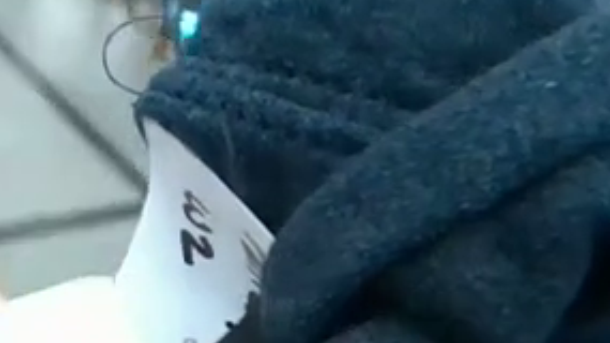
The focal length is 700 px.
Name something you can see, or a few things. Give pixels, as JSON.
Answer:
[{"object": "white tag", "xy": [197, 247]}]

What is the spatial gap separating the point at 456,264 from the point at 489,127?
0.59 inches

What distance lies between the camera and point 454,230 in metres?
0.075

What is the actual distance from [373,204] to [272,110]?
2.9cm

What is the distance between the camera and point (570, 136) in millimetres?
74

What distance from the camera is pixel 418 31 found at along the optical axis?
99 mm

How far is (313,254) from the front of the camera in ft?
0.255

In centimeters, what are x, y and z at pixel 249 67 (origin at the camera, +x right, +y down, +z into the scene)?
(-0.8, -1.5, 10.5)

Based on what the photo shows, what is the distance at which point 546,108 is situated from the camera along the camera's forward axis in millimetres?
75

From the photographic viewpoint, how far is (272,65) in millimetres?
104

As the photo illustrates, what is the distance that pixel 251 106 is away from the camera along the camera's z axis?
3.99 inches

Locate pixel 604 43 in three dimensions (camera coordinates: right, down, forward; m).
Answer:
(0.033, -0.014, 0.078)

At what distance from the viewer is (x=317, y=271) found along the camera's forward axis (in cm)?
7.7
